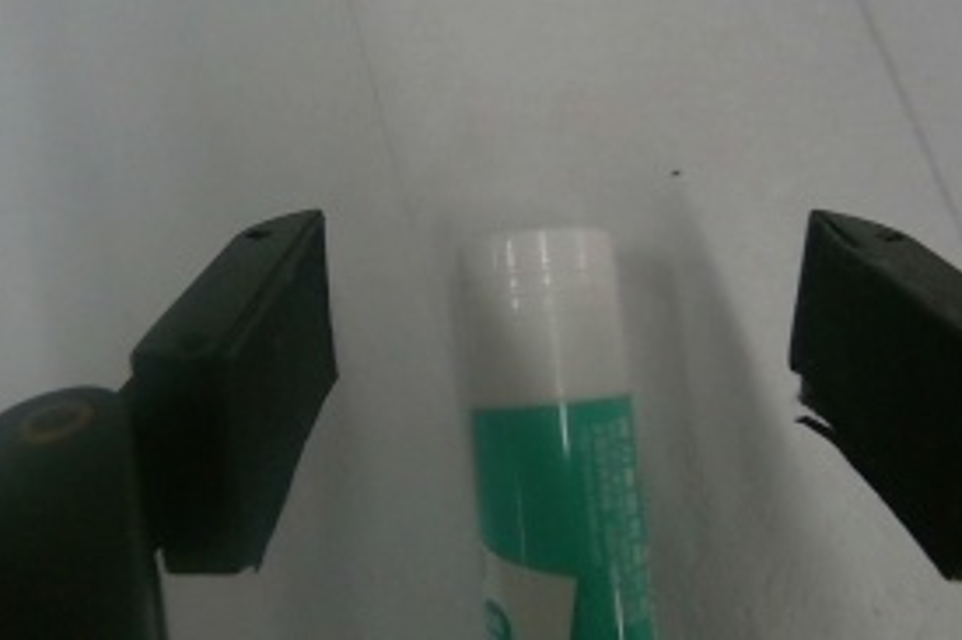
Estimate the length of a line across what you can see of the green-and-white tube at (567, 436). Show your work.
Actual size ≈ 2.3 cm
Opposite edges: (475, 444), (635, 431)
Apparent size = √((635 − 475)² + (444 − 431)²) = 161 px
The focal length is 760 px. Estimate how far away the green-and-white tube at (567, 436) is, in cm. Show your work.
Distance = focal length × actual size / apparent size = 760 × 2.3 / 161 = 10.9 cm
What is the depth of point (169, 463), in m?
0.068
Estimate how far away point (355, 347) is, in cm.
13.5
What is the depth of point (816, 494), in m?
0.123
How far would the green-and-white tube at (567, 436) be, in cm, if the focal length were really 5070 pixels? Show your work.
Distance = focal length × actual size / apparent size = 5070 × 2.3 / 161 = 72.4 cm
